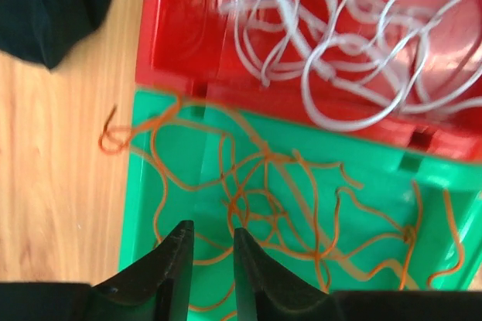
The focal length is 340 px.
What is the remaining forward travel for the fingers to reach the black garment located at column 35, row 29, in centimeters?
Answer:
13.0
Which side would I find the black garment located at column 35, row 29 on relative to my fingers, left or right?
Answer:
left
